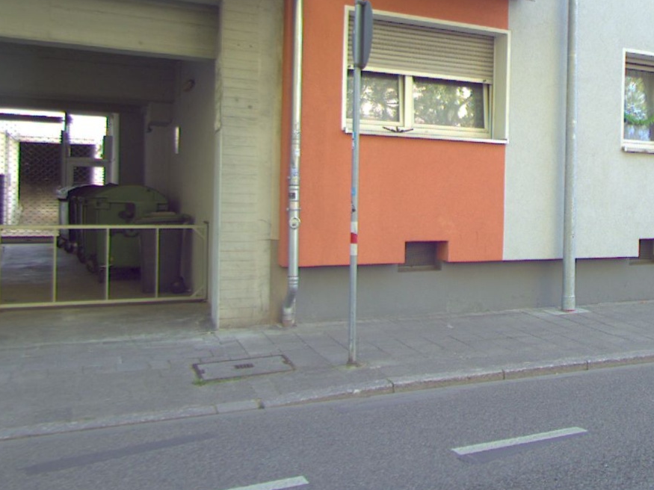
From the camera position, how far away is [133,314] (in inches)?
337

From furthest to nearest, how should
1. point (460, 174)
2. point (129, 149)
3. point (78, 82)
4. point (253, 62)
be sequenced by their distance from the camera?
point (129, 149) > point (78, 82) > point (460, 174) > point (253, 62)

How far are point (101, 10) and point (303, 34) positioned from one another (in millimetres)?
2070

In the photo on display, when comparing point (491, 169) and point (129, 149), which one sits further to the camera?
point (129, 149)

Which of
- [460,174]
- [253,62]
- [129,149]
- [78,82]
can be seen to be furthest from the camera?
[129,149]

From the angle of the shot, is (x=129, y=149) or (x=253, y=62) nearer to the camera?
(x=253, y=62)

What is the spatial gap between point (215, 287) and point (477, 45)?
425 centimetres

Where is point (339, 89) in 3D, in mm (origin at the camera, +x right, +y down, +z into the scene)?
(153, -1670, 8253)

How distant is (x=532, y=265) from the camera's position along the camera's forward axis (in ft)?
30.8

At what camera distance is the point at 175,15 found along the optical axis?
8.37 meters

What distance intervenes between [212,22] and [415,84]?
2.48 meters

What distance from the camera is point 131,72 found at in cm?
1273

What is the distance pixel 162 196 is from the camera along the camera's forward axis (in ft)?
39.1

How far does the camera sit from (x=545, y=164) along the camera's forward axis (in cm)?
915

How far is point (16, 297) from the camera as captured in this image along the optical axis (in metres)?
9.68

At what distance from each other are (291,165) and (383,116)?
1.47m

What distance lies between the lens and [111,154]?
18.9 meters

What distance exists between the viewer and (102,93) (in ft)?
43.7

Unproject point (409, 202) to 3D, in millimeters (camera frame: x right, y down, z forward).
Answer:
(969, -476, 8611)

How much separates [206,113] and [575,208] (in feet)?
16.1

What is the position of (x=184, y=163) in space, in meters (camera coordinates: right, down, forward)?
(-2.01, -1.16, 11.36)

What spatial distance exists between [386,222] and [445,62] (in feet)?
7.00
